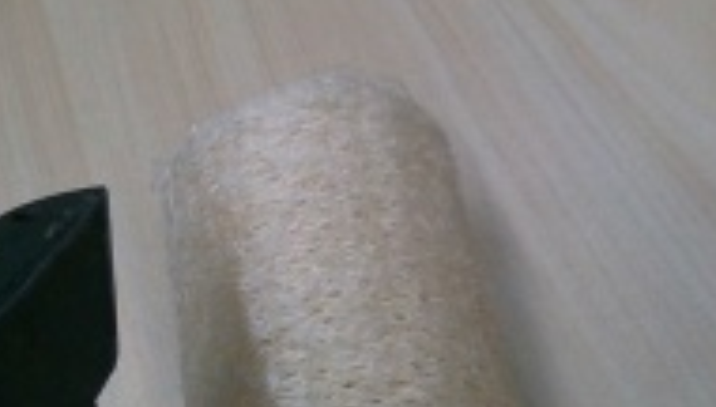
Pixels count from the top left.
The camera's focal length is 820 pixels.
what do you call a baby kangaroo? a joey
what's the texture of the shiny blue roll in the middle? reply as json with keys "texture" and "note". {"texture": "rough and fibrous", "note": "the roll is beige and not shiny, rather than shiny blue"}
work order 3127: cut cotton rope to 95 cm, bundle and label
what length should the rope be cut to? the rope should be cut to 95 cm.
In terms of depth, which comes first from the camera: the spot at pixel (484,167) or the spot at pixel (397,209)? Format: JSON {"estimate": "spot at pixel (397,209)"}
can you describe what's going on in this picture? a pale beige, rounded roll with a rough, fibrous texture is lying on a light wood-grain surface. part of a black gripper finger pokes in from the left edge. the picture is a bit blurry.
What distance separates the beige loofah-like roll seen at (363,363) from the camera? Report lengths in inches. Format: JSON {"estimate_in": 4.1}
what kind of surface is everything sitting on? a light wood-grain surface
